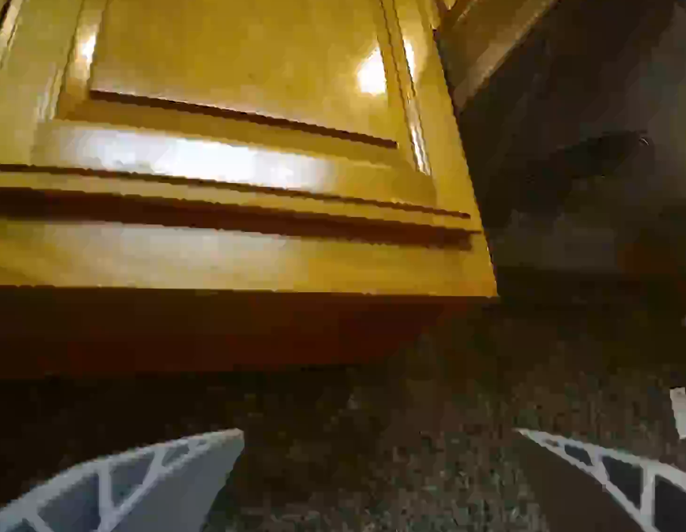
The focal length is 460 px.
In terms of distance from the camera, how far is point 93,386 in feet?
1.68

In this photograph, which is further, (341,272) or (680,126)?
(680,126)

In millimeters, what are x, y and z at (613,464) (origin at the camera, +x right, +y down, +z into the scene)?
(53, 39, 81)

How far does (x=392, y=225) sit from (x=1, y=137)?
0.962 feet

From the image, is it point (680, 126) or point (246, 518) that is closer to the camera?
point (246, 518)

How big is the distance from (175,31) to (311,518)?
542 millimetres

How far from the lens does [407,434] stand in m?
0.63

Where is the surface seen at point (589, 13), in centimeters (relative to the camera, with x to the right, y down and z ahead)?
(22.8, -24.1, 40.0)

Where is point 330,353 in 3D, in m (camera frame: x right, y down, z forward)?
(-0.017, 0.109, 0.570)

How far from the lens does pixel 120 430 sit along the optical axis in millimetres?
503

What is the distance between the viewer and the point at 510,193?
0.66 meters

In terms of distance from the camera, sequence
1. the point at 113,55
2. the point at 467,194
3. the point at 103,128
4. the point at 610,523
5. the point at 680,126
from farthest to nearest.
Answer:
the point at 680,126 → the point at 467,194 → the point at 113,55 → the point at 103,128 → the point at 610,523

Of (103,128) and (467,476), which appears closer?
(103,128)

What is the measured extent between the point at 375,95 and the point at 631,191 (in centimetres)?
49.8

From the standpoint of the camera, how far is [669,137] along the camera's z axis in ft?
1.88

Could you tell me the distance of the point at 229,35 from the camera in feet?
1.29

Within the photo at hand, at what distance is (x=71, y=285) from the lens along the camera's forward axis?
28.9 cm

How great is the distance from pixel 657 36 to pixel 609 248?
1.749ft

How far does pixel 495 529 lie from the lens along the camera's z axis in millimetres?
622

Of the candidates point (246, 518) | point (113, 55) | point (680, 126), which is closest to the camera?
point (113, 55)

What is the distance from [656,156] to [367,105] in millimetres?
465

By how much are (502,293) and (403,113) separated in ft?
1.51

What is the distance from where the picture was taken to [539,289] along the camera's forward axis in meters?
0.83
